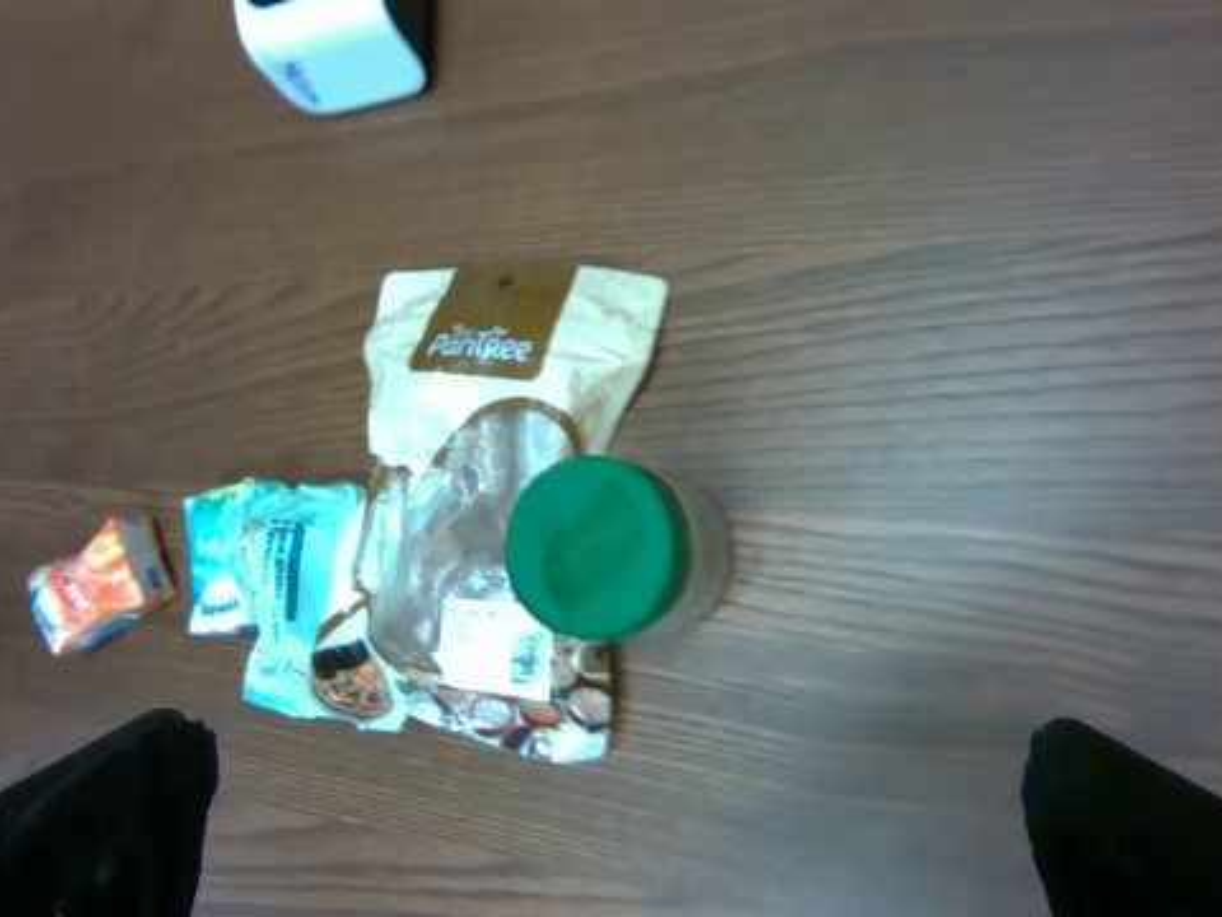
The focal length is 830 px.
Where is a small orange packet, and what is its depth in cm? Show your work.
Position in the image: (100, 587)
Edge pixels: (40, 625), (157, 548)
Apparent span = sqrt((157 - 40)^2 + (625 - 548)^2) = 140 px
True span: about 7.6 cm
Distance = focal length * true span / apparent span = 830 * 7.6 / 140 = 45.1 cm
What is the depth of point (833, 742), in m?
0.337
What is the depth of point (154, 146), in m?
0.533
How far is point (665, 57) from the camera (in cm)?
41.4
